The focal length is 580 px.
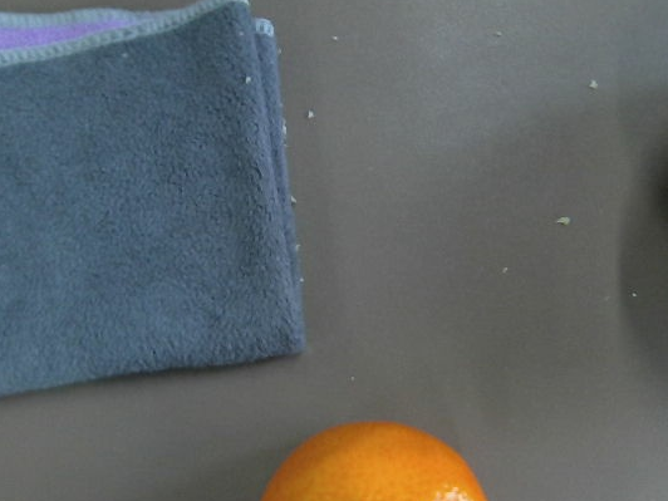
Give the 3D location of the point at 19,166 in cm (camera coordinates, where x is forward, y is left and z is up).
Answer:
(20.9, 11.0, 2.9)

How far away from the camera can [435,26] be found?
0.216 metres

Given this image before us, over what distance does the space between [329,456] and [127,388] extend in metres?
0.085

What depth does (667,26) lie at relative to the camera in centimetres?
21.3

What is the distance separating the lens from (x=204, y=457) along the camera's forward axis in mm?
203

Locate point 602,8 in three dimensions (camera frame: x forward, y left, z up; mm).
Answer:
(215, -100, 91)

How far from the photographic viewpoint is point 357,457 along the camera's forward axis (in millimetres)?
158

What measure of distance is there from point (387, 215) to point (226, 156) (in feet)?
0.196

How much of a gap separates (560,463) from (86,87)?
0.213 m

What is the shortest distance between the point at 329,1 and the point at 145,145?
0.086 m

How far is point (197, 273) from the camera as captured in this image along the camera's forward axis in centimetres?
19.9

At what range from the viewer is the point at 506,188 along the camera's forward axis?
0.685 ft

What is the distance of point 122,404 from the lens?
0.206 metres

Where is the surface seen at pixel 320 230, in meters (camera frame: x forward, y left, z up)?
(0.209, 0.005, 0.007)

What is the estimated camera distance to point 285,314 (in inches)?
7.63

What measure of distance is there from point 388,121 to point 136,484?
15.6 centimetres

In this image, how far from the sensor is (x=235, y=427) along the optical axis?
0.203 metres

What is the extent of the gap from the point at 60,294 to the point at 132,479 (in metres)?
0.068
